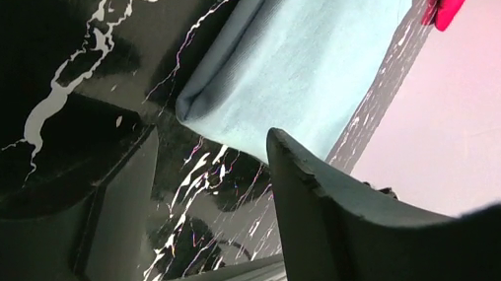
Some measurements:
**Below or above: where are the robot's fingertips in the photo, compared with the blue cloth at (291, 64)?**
below

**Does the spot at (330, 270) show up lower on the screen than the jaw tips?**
yes

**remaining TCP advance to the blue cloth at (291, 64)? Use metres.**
0.054 metres

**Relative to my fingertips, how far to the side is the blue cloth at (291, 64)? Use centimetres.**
4.3 centimetres to the right

